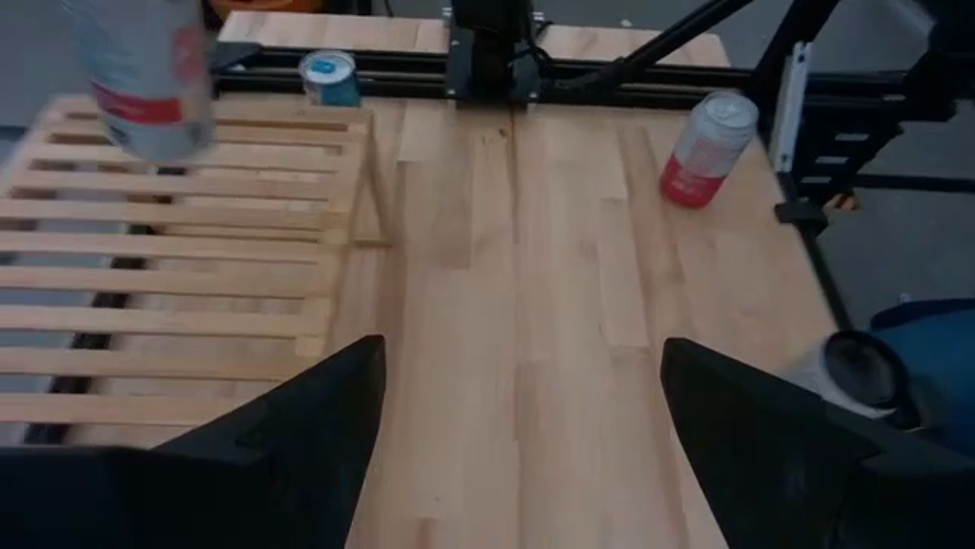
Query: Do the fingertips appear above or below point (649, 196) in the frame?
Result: Below
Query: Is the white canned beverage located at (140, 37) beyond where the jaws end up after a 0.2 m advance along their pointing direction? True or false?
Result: False
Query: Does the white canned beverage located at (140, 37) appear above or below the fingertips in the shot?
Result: Above
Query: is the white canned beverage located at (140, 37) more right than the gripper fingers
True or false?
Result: False
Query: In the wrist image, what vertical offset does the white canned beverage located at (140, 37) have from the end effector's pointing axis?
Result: 0.084 m up
